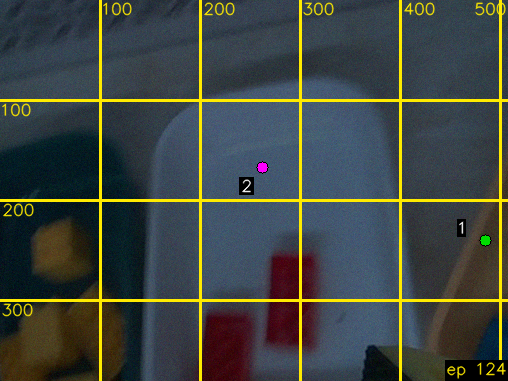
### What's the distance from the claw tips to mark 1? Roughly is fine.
~312 millimetres.

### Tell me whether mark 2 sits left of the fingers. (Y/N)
N.

